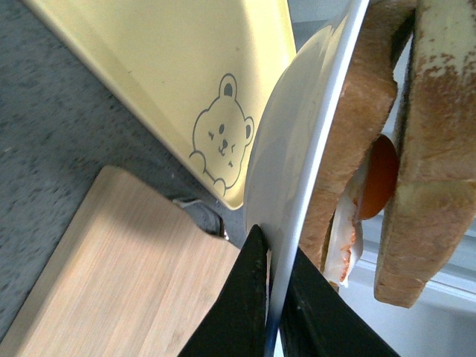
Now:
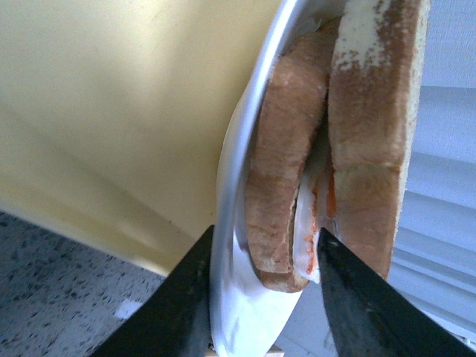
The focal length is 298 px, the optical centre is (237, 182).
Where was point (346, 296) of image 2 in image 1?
on the gripper
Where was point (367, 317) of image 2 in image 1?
on the gripper
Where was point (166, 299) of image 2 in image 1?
on the gripper
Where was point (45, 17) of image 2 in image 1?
out of view
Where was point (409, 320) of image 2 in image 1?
on the gripper
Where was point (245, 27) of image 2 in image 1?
out of view
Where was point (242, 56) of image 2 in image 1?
out of view
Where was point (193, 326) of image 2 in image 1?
on the gripper
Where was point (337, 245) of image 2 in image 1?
on the gripper
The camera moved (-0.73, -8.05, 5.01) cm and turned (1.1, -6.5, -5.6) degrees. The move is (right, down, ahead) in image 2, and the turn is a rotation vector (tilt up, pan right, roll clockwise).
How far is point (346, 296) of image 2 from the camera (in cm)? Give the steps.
In image 1: it moves with the camera, so can't triangulate
Estimated depth ≈ 7.8 cm
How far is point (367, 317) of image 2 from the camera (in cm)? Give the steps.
In image 1: it moves with the camera, so can't triangulate
Estimated depth ≈ 6.9 cm
